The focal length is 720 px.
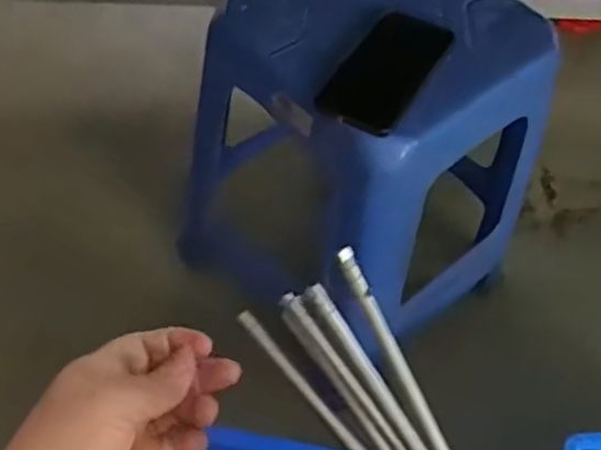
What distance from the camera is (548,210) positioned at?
1.137 m

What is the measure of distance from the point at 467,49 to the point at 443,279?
11.55 inches

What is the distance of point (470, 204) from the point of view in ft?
3.599

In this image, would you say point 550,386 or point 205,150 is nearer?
point 205,150

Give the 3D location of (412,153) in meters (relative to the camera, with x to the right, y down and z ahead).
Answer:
(0.103, -0.066, 0.664)

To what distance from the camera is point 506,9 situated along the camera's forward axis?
30.03 inches

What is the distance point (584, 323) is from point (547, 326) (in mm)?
78

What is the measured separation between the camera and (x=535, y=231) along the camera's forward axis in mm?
1138

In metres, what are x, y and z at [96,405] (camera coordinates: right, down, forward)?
(-0.095, 0.085, 0.339)

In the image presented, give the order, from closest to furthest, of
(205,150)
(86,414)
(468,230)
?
(86,414) → (205,150) → (468,230)

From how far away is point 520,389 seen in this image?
155.9cm

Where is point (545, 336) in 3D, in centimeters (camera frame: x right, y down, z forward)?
(52.3, 23.7, 154.4)

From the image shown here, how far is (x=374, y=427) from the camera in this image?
0.367 metres

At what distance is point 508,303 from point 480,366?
15.5cm

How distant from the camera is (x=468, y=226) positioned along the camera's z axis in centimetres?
109.9

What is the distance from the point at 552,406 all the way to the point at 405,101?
1085 millimetres

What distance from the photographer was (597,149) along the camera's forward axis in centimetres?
148.5

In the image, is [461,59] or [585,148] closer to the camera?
[461,59]

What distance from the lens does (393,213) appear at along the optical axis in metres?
0.708

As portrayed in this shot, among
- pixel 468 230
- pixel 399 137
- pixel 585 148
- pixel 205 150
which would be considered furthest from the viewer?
pixel 585 148

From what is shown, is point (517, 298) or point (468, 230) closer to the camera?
point (468, 230)

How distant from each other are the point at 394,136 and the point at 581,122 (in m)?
0.992

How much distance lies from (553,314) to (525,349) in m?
0.098
